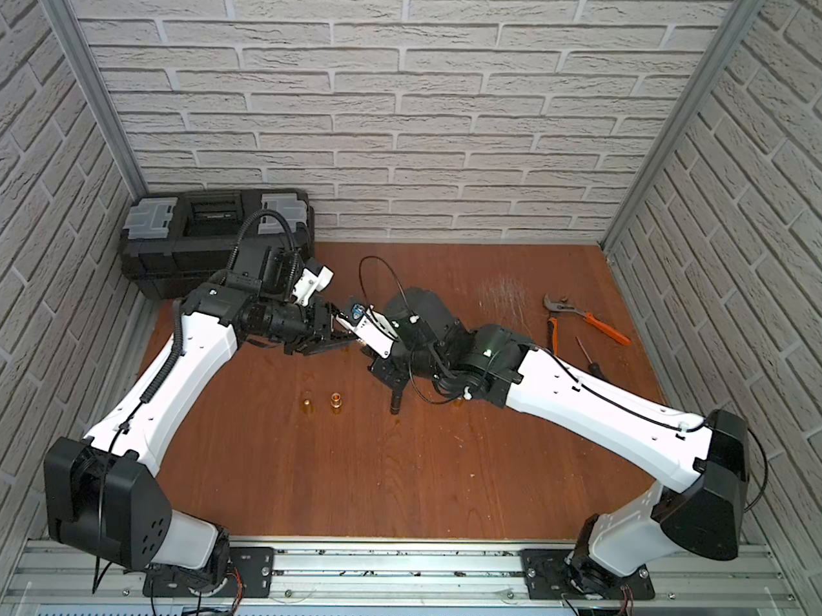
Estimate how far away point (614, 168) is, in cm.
109.9
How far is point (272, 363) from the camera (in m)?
1.001
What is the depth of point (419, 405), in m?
0.942
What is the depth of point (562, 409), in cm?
47.6
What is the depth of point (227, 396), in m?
0.954
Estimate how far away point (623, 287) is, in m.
1.213
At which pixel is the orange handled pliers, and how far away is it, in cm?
(552, 308), 108.9 cm
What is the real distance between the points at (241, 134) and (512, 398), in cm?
82.3
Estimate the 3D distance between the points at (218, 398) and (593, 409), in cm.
72.6
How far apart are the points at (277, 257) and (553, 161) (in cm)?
75.6
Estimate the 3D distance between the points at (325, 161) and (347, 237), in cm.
24.5
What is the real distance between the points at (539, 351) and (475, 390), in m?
0.083
